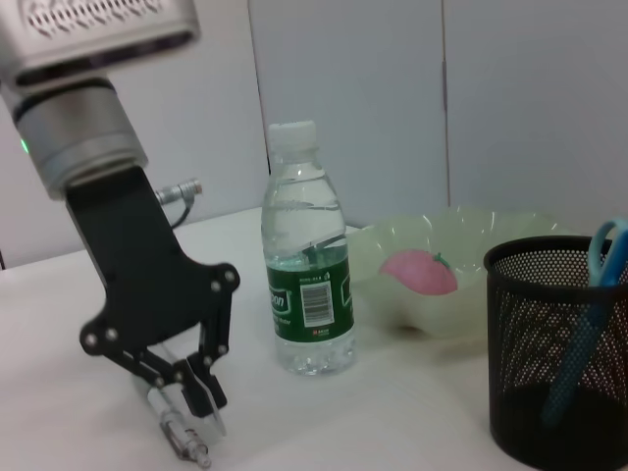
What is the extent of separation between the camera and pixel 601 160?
1.607 ft

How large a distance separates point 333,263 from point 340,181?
0.42 metres

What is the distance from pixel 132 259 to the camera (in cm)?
30.5

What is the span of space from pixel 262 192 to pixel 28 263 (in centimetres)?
35.8

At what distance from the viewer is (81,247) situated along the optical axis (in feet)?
2.73

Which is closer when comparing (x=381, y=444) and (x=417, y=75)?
(x=381, y=444)

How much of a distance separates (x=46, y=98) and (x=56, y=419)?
0.24 metres

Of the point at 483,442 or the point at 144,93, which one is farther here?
the point at 144,93

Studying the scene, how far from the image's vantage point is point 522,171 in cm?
55.6

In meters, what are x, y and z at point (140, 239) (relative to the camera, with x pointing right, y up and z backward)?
(-0.092, -0.002, -0.307)

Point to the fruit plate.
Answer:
(461, 280)

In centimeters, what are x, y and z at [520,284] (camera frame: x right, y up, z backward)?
(9.7, -2.3, -29.0)

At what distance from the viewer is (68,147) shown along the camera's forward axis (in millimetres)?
289

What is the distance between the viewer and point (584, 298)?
10.90 inches

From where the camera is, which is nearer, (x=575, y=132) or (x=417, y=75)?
(x=575, y=132)

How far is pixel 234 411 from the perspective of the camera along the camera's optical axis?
1.308 ft

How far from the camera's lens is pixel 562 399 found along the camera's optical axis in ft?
0.97

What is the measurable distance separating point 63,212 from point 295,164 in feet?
1.74
